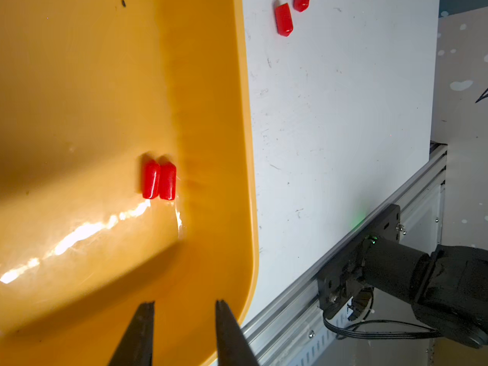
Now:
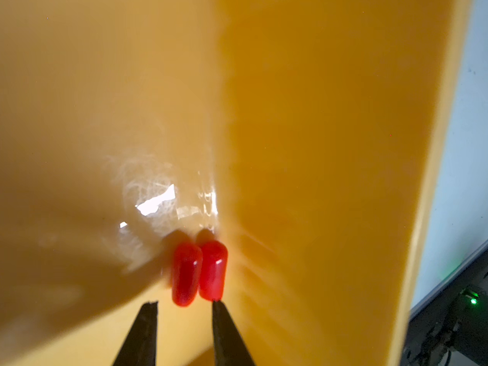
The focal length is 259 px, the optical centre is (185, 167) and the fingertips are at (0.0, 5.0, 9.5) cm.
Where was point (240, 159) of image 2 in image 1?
[179, 109]
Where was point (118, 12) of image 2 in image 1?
[107, 24]
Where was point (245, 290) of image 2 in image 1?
[190, 196]
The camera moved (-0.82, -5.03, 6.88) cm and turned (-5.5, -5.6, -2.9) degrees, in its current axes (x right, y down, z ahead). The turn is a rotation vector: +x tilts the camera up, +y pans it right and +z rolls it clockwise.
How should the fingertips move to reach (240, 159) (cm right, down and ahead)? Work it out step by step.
Same point in image 1: (179, 109)
Lens distortion: small, but non-square pixels can throw off triangulation
Estimated depth ≈ 9.5 cm
Right of the camera = (x - centre x) * depth / focal length = (240 - 185) * 9.5 / 259 = 2.0 cm
Down from the camera = (y - centre y) * depth / focal length = (159 - 167) * 9.5 / 259 = -0.3 cm
From the fingertips = (right, down, depth) - fingertips = (2.0, -0.3, 9.5) - (0.0, 5.0, 9.5) = (2.0, -5.3, 0.0) cm
Between the fingers? no
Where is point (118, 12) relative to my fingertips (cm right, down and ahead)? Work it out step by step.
Same point in image 1: (107, 24)
Lens distortion: small, but non-square pixels can throw off triangulation
Estimated depth ≈ 7.5 cm
Right of the camera ≈ -1.9 cm
Down from the camera ≈ -4.2 cm
From the fingertips = (right, down, depth) - fingertips = (-1.9, -4.2, 7.5) - (0.0, 5.0, 9.5) = (-1.9, -9.2, -2.0) cm
Between the fingers? no
